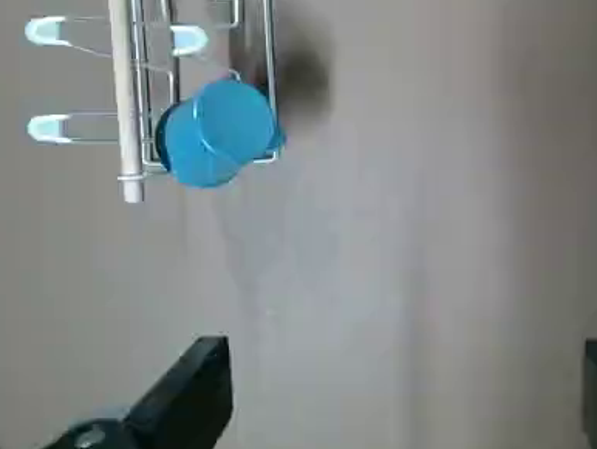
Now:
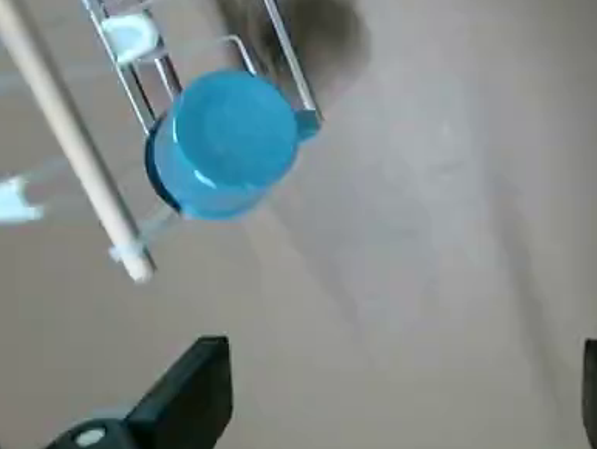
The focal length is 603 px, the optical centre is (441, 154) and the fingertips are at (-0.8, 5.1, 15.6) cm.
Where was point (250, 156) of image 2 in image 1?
[238, 143]
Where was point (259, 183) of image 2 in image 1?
[239, 162]
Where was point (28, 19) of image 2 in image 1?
[129, 8]
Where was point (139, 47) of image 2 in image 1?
[191, 47]
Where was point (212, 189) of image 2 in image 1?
[210, 153]
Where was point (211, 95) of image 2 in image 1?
[227, 91]
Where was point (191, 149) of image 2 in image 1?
[204, 122]
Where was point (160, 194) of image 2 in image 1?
[159, 155]
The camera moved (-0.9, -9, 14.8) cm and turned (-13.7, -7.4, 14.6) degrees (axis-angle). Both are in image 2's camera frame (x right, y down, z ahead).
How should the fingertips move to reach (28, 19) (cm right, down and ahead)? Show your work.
Match in image 1: (129, 8)
Lens distortion: small
With the camera's turn undone = (129, 8) rotated by (13.7, 7.4, -14.6) degrees = (159, -63)
Disparity in x = 159 - 28 = 131 px
Pixels from centre = 159 - 441 = -282 px
Depth = (focal length · move right - pixels from centre · move ahead) / disparity = (603 · (-0.9) - (-282) · 14.8) / 131 = (-542.7 - (-4173.6)) / 131 = 3630.9 / 131 = 27.7 cm
Right of the camera ≈ -19.2 cm
Down from the camera ≈ -6.3 cm
Offset = (right, down, depth) - fingertips = (-19.2, -6.3, 27.7) - (-0.8, 5.1, 15.6) = (-18.4, -11.4, 12.1) cm
Between the fingers? no
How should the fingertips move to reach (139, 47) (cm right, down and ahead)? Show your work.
Match in image 1: (191, 47)
Lens distortion: small
With the camera's turn undone = (191, 47) rotated by (13.7, 7.4, -14.6) degrees = (229, -41)
Disparity in x = 229 - 139 = 90 px
Pixels from centre = 229 - 441 = -212 px
Depth = (focal length · move right - pixels from centre · move ahead) / disparity = (603 · (-0.9) - (-212) · 14.8) / 90 = (-542.7 - (-3137.6)) / 90 = 2594.9 / 90 = 28.8 cm
Right of the camera = (x - centre x) · depth / focal length = (139 - 441) · 28.8 / 603 = -14.4 cm
Down from the camera = (y - centre y) · depth / focal length = (47 - 154) · 28.8 / 603 = -5.1 cm
Offset = (right, down, depth) - fingertips = (-14.4, -5.1, 28.8) - (-0.8, 5.1, 15.6) = (-13.6, -10.2, 13.2) cm
Between the fingers? no
